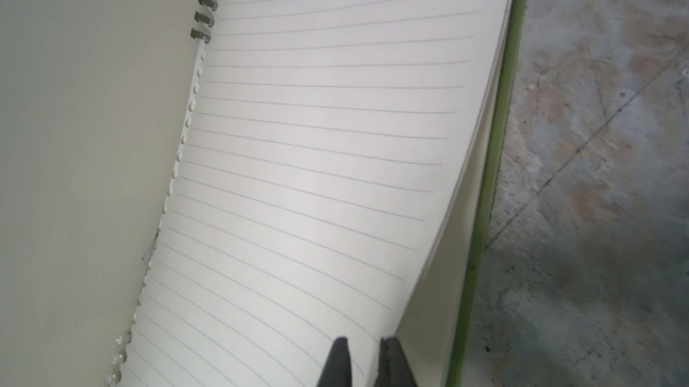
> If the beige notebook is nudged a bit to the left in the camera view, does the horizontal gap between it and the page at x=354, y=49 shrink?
No.
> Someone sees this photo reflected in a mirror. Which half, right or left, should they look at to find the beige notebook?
Right.
